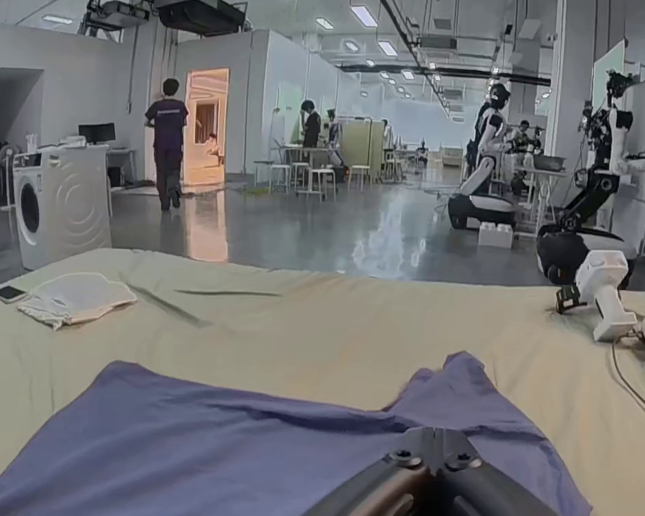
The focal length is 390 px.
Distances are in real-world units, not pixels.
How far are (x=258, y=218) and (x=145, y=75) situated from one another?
4.455 metres

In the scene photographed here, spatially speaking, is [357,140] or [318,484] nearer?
[318,484]

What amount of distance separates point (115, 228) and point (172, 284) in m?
3.571

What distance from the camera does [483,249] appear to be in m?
3.072

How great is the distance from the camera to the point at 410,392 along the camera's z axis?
51.6 centimetres

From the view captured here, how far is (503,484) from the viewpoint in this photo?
69 millimetres

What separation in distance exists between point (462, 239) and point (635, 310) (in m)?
2.803

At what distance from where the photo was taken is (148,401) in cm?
51.4

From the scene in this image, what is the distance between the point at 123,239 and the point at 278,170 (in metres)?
3.544

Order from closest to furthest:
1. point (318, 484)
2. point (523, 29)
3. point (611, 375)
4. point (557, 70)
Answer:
point (318, 484)
point (611, 375)
point (557, 70)
point (523, 29)

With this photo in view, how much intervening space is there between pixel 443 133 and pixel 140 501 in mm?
6897

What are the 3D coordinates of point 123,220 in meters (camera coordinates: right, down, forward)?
(-2.398, -0.429, 4.371)

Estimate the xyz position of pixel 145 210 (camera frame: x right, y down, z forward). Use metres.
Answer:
(-2.371, -0.611, 4.954)

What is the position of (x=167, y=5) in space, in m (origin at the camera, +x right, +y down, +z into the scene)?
(-2.835, -4.010, 5.443)

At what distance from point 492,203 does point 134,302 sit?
3458 millimetres

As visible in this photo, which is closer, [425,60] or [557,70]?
[557,70]

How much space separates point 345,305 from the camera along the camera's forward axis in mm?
844

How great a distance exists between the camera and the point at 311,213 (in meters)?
4.538

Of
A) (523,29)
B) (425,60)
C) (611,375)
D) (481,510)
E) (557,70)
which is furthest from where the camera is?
(425,60)

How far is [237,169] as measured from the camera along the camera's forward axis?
7114 mm

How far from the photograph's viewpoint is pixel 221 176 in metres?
7.253

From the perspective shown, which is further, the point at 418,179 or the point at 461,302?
the point at 418,179

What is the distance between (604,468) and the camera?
327mm
